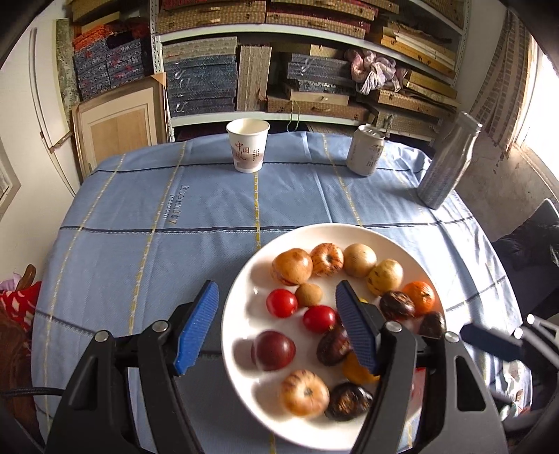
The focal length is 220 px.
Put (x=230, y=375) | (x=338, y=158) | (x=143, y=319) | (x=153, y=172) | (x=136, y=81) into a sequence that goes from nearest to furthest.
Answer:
(x=230, y=375), (x=143, y=319), (x=153, y=172), (x=338, y=158), (x=136, y=81)

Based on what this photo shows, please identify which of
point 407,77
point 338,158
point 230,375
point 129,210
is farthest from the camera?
point 407,77

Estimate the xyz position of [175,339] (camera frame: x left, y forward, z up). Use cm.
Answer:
(3.9, 6.8, -4.2)

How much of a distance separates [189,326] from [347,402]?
0.527 ft

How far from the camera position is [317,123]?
3.853 feet

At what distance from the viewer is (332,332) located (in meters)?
0.17

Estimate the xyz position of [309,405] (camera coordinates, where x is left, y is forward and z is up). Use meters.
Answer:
(-0.026, 0.130, -0.142)

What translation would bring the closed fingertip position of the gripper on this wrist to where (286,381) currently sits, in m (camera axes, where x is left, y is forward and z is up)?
(-0.008, 0.015, -0.090)

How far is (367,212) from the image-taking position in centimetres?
33.5

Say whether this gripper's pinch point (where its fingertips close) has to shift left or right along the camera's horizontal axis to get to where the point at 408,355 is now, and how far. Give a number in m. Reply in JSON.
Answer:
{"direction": "right", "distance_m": 0.046}

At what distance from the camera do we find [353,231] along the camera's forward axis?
10.24 inches

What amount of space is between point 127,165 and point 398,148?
2.151 feet

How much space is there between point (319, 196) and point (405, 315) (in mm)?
230

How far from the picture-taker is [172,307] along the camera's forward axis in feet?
0.70

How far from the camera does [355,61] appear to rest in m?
0.85

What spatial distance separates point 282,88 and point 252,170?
3.360 feet

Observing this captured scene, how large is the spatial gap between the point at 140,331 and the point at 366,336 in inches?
9.21

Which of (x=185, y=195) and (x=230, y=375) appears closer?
(x=230, y=375)

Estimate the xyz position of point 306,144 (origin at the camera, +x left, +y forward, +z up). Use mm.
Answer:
(-65, 447, 189)

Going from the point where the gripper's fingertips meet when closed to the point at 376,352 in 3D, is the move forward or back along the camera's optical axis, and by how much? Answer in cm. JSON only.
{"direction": "back", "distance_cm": 6.7}

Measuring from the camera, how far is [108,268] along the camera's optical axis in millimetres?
229

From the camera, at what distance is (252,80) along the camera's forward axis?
94.6 centimetres

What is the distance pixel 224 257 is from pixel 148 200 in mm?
182

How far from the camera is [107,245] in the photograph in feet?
0.82

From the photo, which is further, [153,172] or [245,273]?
[153,172]

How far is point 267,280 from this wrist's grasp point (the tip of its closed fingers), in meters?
0.10
